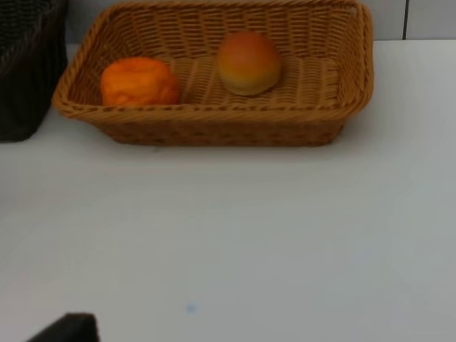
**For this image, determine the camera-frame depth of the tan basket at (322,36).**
Approx. 61.7 centimeters

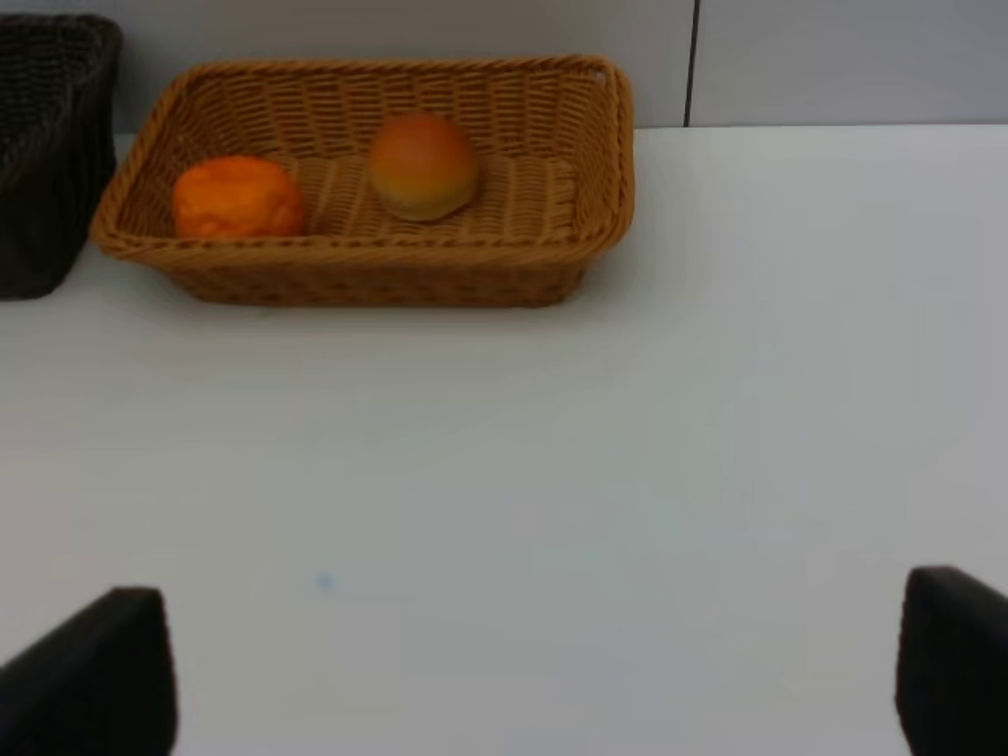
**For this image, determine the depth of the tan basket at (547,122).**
Approx. 61.9 centimeters

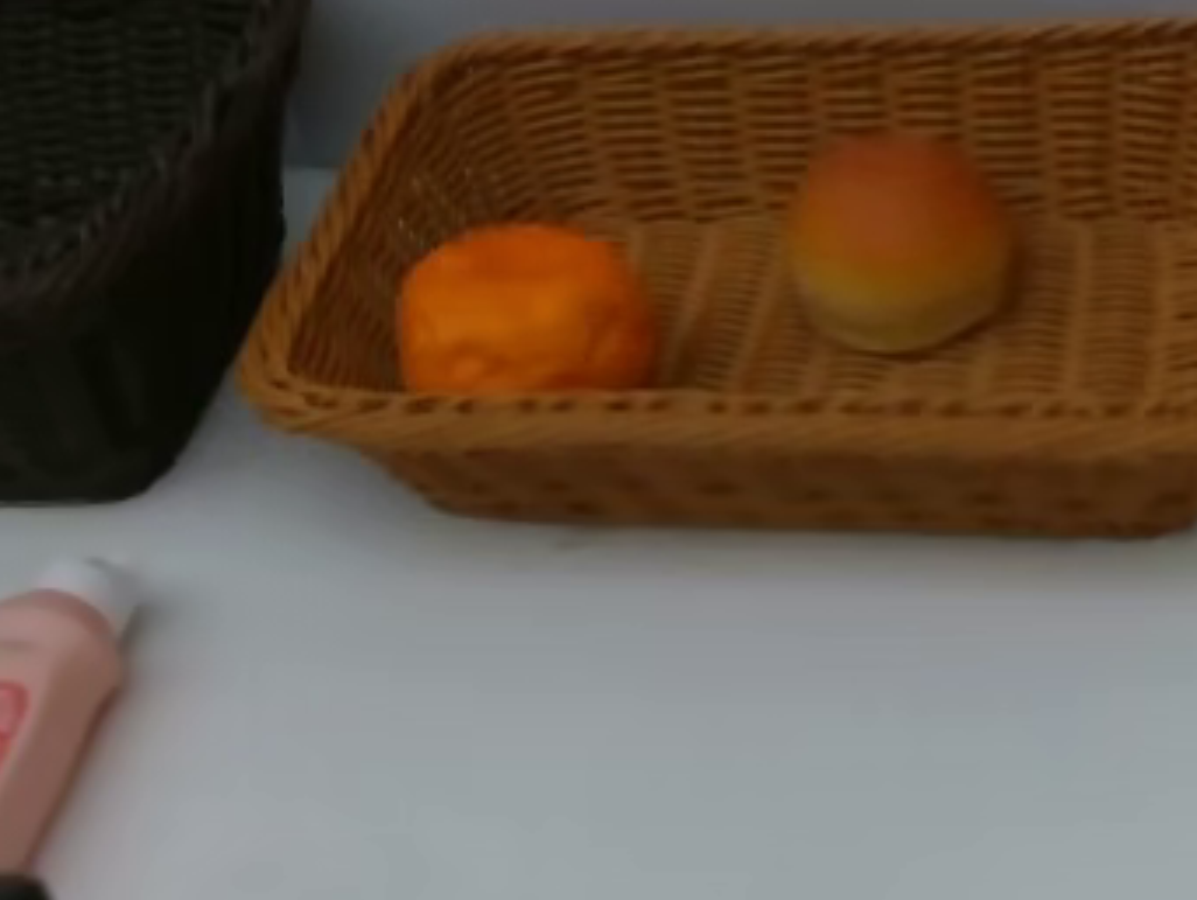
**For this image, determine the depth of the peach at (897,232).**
Approx. 60.0 centimeters

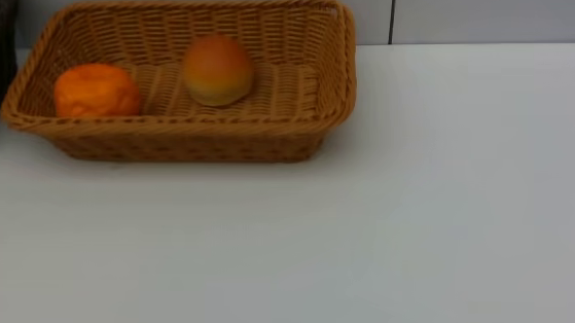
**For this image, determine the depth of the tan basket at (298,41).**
Approx. 61.9 centimeters

